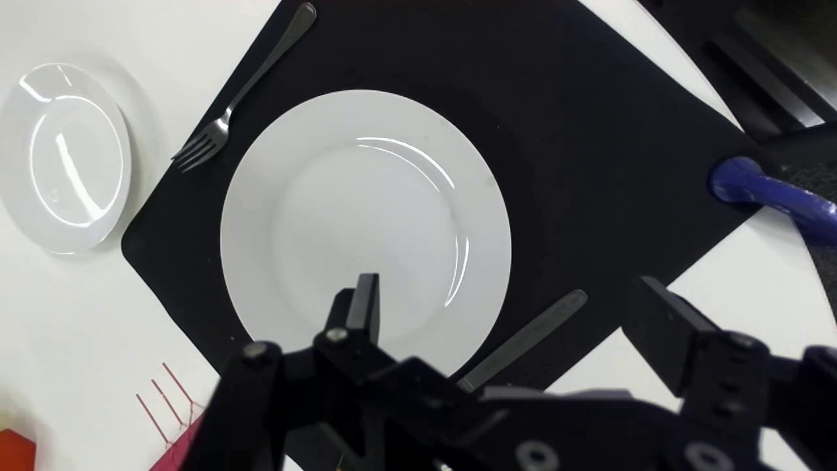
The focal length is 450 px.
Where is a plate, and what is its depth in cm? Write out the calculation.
Position in the image: (367, 216)
Edges: (224, 206), (510, 245)
Size in the image = sqrt((510 - 224)^2 + (245 - 206)^2) = 289 px
True size: about 23.7 cm
Distance = focal length * true size / size in the image = 450 * 23.7 / 289 = 36.9 cm
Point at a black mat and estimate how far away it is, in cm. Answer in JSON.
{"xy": [556, 131], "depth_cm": 32.5}
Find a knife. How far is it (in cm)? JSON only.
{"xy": [524, 339], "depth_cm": 33.9}
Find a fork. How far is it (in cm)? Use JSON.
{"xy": [249, 86], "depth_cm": 38.7}
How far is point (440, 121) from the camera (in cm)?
32.8
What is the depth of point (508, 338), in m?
0.344
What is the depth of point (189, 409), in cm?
44.2
